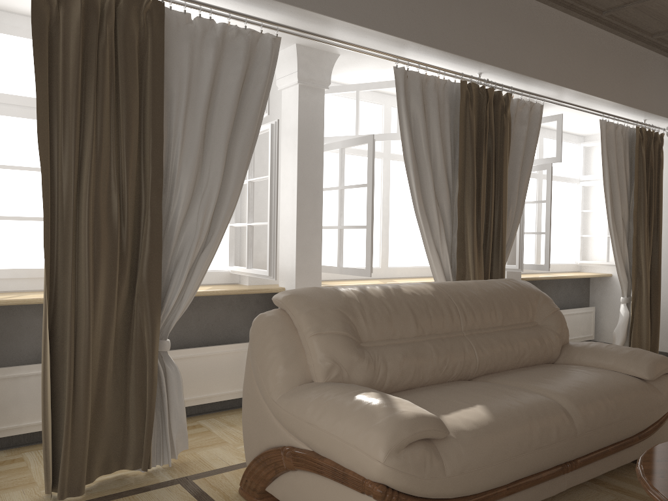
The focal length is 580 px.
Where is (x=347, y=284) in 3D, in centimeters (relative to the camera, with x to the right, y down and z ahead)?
(9, 24, 410)

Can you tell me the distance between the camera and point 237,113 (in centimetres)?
302

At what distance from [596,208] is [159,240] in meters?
5.15

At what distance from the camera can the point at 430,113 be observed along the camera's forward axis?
12.5ft

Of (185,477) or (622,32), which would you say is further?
(622,32)

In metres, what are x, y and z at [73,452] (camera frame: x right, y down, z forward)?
(-1.11, 0.86, 2.45)

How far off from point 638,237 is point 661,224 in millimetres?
402

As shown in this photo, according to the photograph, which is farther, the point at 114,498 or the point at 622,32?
the point at 622,32

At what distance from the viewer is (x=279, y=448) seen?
7.39ft

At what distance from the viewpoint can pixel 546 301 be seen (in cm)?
334

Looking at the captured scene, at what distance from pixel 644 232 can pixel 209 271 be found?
3.94 m

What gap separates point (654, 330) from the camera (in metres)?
5.49

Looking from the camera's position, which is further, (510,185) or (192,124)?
(510,185)

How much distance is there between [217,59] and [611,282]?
4.98 meters

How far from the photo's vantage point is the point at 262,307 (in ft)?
12.8

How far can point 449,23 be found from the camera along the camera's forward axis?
3626 millimetres

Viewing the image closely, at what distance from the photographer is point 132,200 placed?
2611mm

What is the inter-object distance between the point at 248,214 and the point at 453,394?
1.75m

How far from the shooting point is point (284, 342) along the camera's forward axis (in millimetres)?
2424

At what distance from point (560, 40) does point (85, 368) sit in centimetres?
392

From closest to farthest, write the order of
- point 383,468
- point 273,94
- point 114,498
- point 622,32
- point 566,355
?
point 383,468, point 114,498, point 566,355, point 273,94, point 622,32

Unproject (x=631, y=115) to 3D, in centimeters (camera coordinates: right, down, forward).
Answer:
(274, -124, 532)

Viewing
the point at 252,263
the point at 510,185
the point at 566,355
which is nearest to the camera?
the point at 566,355
